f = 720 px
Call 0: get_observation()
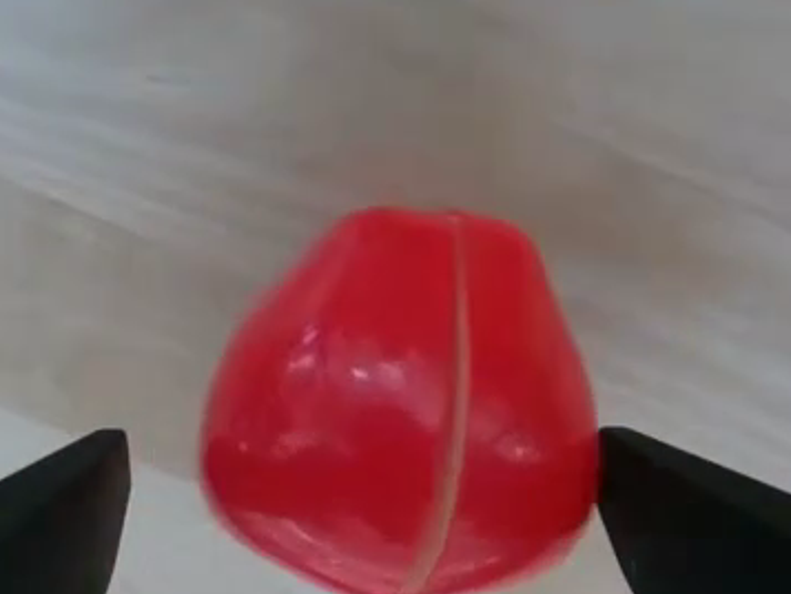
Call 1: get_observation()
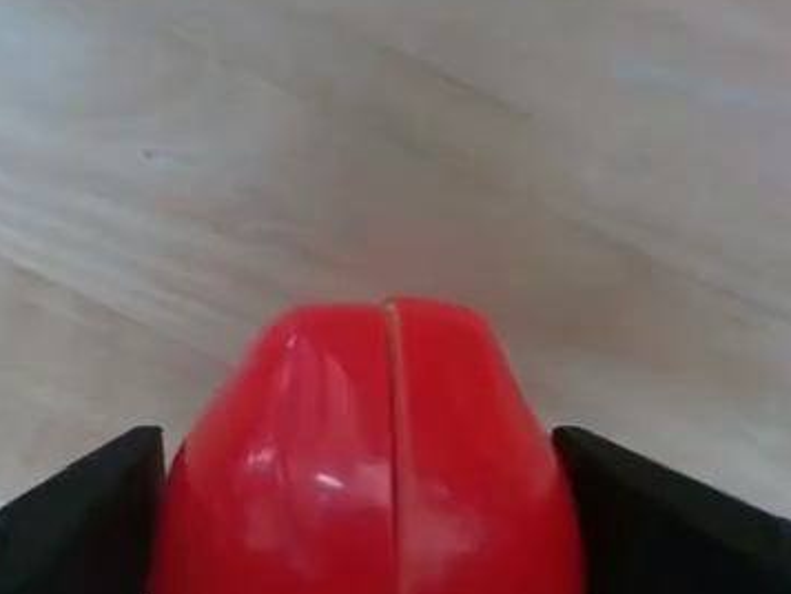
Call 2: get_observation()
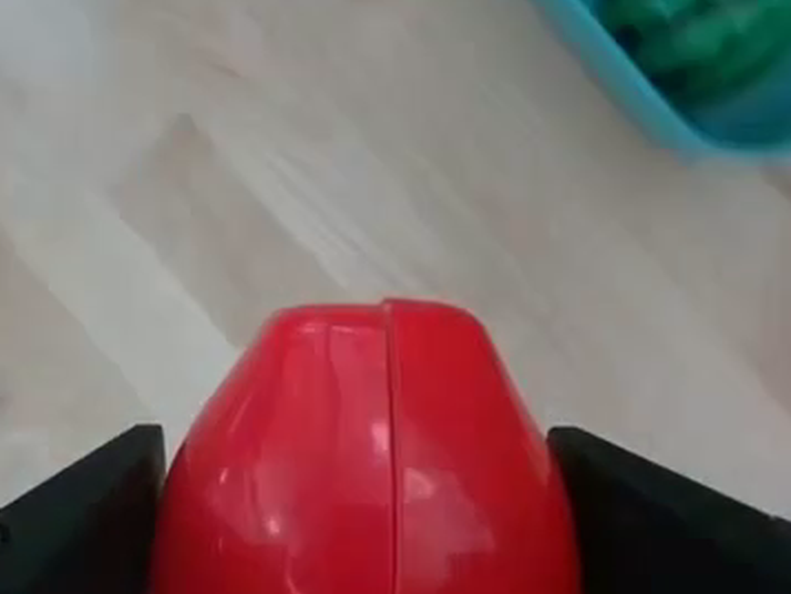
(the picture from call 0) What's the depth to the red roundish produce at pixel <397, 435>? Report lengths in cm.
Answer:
Depth: 9.1 cm.
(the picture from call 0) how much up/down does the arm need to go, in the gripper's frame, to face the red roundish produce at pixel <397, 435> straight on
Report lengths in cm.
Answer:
1.3 cm up relative to the gripper axis.
